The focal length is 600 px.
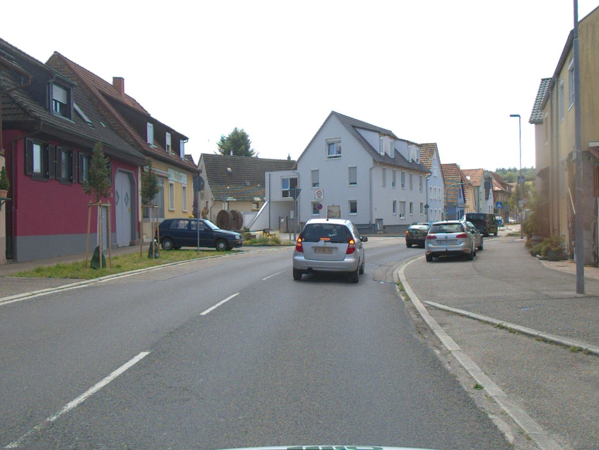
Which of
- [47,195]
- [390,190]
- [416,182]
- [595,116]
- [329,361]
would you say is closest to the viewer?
[329,361]

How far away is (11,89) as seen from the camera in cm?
2158

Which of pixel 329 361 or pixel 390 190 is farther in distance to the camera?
pixel 390 190

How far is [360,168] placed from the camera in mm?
56972

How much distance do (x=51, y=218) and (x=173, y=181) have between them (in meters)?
17.7

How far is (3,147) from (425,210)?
4567cm

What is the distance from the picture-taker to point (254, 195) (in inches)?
3111

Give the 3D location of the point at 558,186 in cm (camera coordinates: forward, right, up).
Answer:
(2333, 1002, 142)

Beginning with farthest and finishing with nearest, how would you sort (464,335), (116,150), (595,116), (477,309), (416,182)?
(416,182)
(116,150)
(595,116)
(477,309)
(464,335)

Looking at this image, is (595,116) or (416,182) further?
(416,182)

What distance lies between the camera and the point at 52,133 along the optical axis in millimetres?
21072

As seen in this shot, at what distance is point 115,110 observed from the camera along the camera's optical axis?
34.7 metres

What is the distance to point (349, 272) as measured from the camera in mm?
15605

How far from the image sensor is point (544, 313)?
9.49m

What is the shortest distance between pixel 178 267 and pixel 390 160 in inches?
1696

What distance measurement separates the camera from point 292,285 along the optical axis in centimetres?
1471

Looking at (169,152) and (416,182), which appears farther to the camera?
(416,182)

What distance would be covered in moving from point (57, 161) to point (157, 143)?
615 inches

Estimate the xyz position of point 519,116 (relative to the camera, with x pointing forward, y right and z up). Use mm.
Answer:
(41645, 15235, 7151)

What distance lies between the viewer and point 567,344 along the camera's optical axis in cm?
746

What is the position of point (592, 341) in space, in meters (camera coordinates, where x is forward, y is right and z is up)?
(7.40, 3.58, -1.35)

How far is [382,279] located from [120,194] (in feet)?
58.4

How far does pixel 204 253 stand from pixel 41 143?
7168 millimetres
